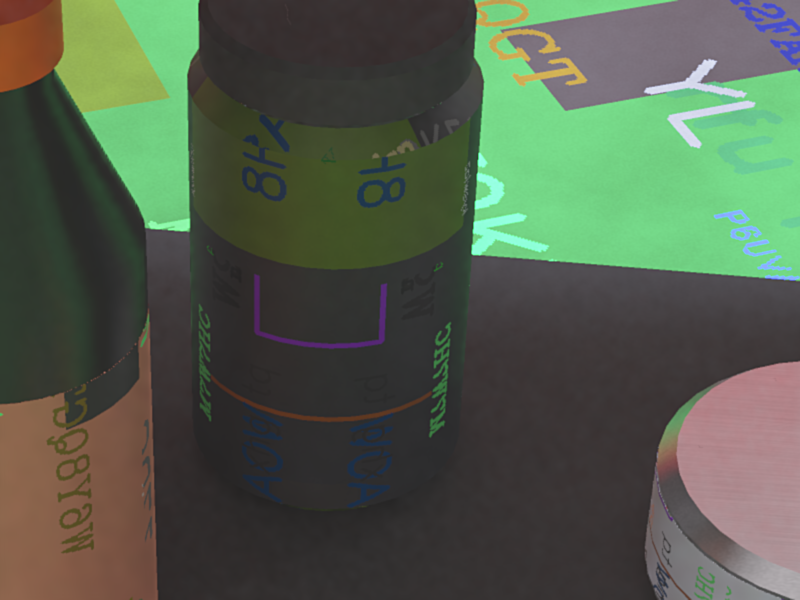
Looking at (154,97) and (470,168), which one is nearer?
(470,168)

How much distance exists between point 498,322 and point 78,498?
0.201 m

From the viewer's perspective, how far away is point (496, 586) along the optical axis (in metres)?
0.549

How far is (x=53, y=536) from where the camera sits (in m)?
0.453

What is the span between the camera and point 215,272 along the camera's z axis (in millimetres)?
532

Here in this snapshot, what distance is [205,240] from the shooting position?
531 millimetres

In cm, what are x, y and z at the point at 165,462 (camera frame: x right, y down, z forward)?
(-5.7, 4.0, 57.9)

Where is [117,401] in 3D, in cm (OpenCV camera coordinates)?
(-5.3, 1.9, 44.6)

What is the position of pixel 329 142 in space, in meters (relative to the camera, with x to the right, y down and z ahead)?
(-0.015, -0.033, 0.500)

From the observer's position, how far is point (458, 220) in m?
0.528

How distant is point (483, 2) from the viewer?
0.799m

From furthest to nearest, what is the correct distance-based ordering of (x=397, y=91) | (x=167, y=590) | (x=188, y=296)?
(x=188, y=296) → (x=167, y=590) → (x=397, y=91)

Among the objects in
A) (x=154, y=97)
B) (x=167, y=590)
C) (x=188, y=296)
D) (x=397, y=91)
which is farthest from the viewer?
(x=154, y=97)

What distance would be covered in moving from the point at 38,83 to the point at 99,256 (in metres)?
0.034

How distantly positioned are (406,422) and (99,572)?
10.7 centimetres

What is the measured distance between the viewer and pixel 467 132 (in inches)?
20.30

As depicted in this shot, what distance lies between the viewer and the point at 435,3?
51.4 centimetres

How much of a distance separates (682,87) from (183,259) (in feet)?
0.645

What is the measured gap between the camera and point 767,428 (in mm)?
543

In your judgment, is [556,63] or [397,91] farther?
[556,63]

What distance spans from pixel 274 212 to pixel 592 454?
122mm

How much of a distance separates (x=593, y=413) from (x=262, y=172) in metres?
0.135
